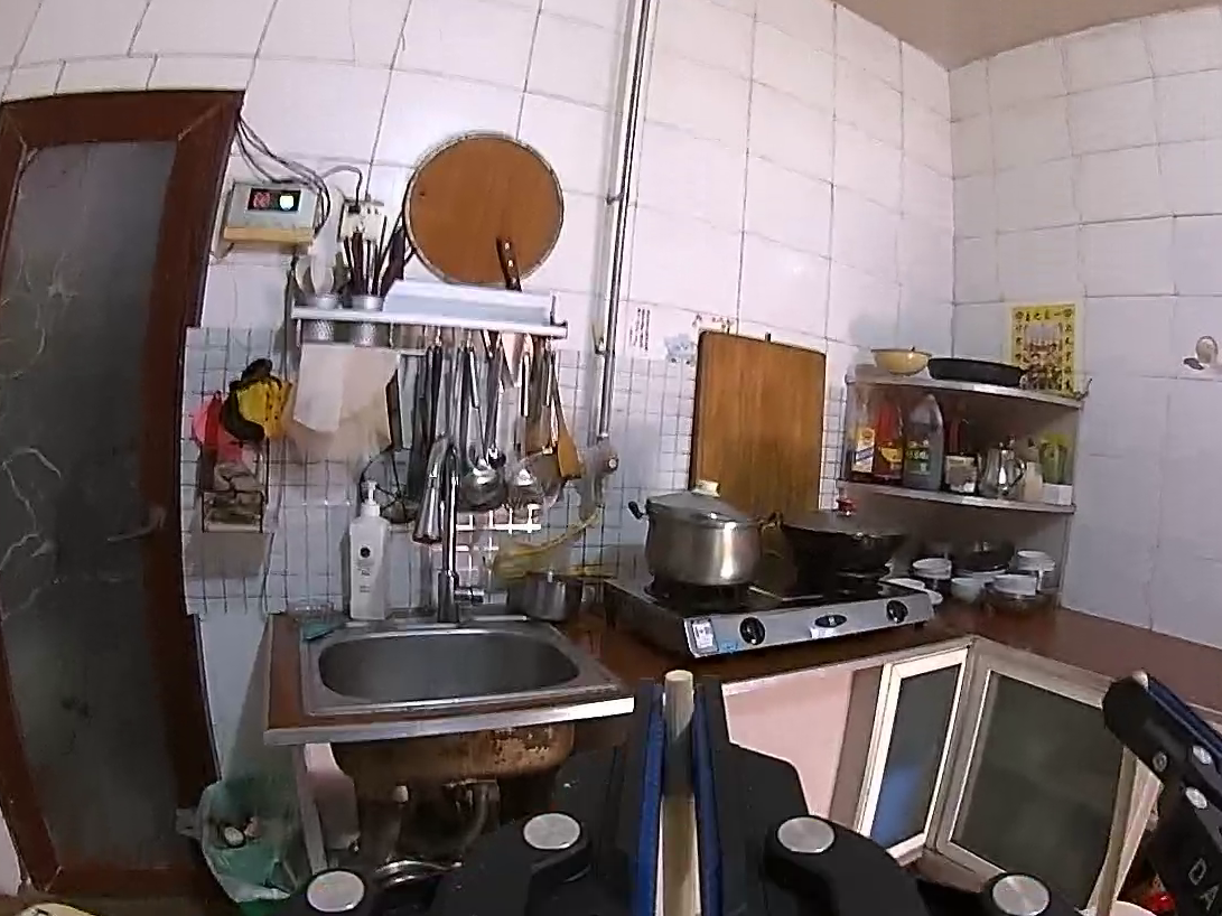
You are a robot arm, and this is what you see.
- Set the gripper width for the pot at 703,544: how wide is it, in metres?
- ~0.237m
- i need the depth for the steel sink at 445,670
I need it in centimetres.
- ~113.1cm
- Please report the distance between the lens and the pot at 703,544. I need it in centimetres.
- ~135.8cm
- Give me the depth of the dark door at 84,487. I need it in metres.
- ~1.038m
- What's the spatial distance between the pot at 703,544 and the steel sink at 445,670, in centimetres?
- ~54.9cm
